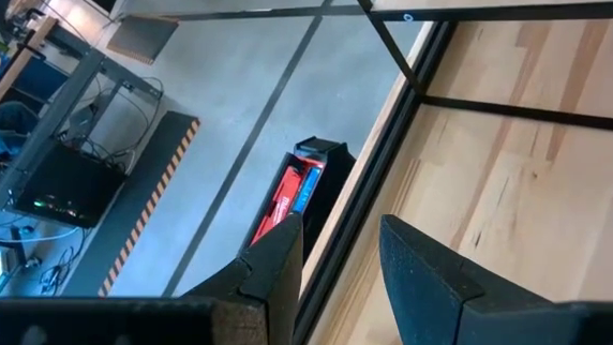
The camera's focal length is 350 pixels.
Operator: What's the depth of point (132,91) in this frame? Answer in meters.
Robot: 2.90 m.
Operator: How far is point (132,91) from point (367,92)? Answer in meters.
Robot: 2.19 m.
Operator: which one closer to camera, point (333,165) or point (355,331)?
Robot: Point (355,331).
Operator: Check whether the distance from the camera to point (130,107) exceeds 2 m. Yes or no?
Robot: Yes.
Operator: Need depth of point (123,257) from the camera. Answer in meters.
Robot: 2.19 m.
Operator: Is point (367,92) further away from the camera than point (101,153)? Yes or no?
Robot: No.
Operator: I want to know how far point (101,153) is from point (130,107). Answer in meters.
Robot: 0.44 m.
